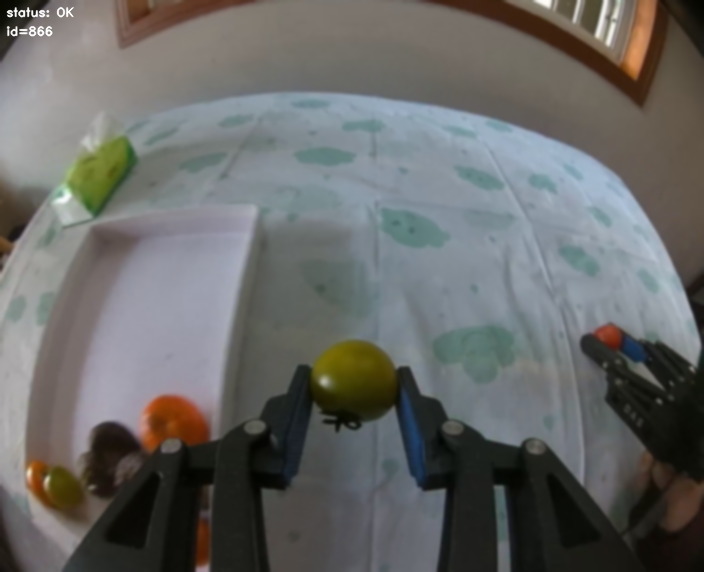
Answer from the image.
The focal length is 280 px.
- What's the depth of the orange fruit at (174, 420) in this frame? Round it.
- 12 cm.
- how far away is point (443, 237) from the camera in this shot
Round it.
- 24 cm.
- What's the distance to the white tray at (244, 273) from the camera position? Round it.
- 18 cm.
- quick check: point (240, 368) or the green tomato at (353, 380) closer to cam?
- The green tomato at (353, 380).
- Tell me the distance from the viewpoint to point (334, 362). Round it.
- 10 cm.
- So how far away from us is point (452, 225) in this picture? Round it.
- 25 cm.
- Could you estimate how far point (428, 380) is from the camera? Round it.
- 17 cm.
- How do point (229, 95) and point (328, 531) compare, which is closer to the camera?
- Point (328, 531).
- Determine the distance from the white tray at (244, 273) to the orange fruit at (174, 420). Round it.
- 10 cm.
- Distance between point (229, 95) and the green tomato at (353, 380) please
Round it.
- 81 cm.
